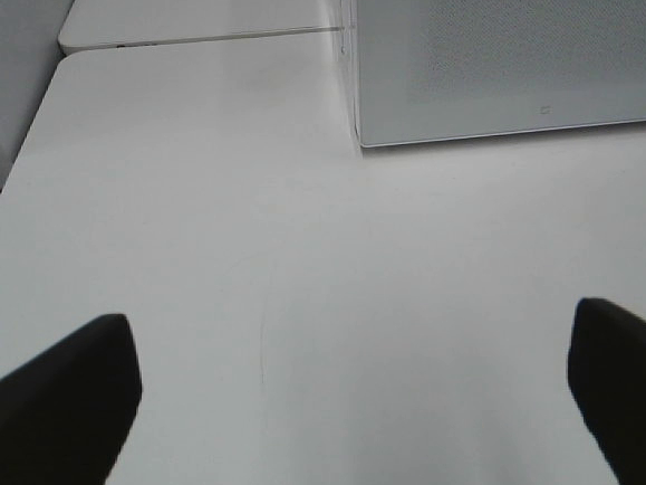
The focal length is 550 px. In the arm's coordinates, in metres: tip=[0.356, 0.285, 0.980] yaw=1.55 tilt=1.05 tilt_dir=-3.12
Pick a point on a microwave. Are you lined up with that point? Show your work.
Microwave: at (524, 57)
Where the gripper would land if lowered vertically: below the image
Offset right in the image ≈ 0.134 m
Offset up in the image ≈ 0.355 m
Image right, in the arm's axes = (cos(yaw), sin(yaw)) = (cos(1.55), sin(1.55)) = (0.021, 1.000)
Image up, in the arm's axes = (-sin(yaw), cos(yaw)) = (-1.000, 0.021)
Move = offset right · image right + offset up · image up = 0.134 · (0.021, 1.000) + 0.355 · (-1.000, 0.021) = (-0.352, 0.141) m
Goal = tip + move = (0.356, 0.285) + (-0.352, 0.141) = (0.004, 0.426) m
Length of the move = √((-0.352)² + 0.141²) = 0.379 m
Lined up (within 0.02 m)? 0.379 ≥ 0.02, so no
